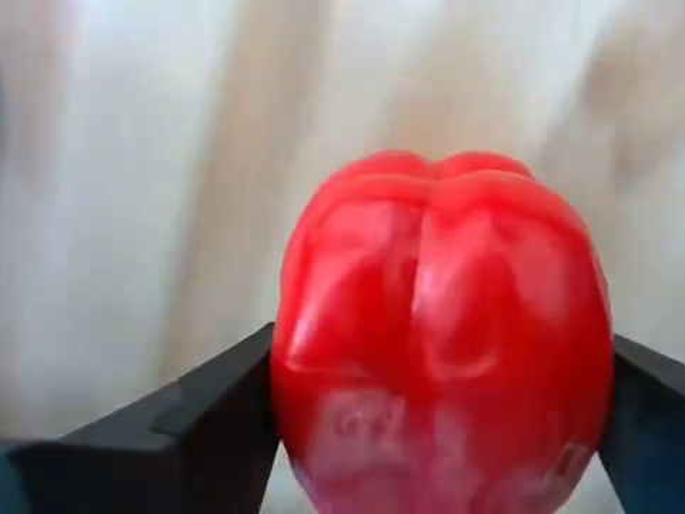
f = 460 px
Question: Guess how far the point at (414, 441) is from the lens.
Answer: 7.3 centimetres

Question: I'm wondering how far the point at (557, 66) is from the point at (617, 150).
Answer: 2.9 centimetres

Question: Which is more close to camera, the point at (410, 293) or the point at (557, 66)?
Answer: The point at (410, 293)

Question: Depth check: which is nearer the camera, the point at (637, 480) or the point at (617, 150)?
Answer: The point at (637, 480)

Question: What's the depth to the point at (23, 169)?
Answer: 15.3 centimetres

Question: Could you estimate how far the point at (104, 79) is from the camera?
Answer: 13.9 centimetres

